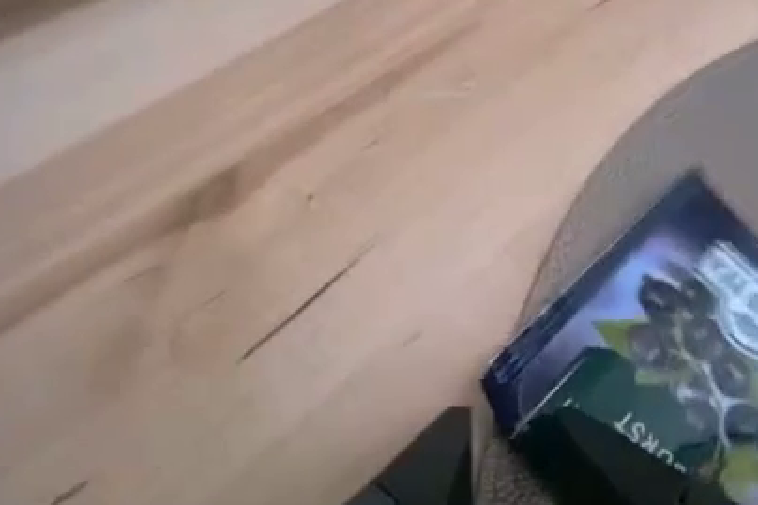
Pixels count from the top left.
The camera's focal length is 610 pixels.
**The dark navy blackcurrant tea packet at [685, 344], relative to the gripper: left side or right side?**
With respect to the fingers, the dark navy blackcurrant tea packet at [685, 344] is located on the right.

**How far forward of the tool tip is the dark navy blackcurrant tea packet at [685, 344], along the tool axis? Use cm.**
Depth-wise, along the approach, the dark navy blackcurrant tea packet at [685, 344] lies in front of the fingers by 1.9cm.

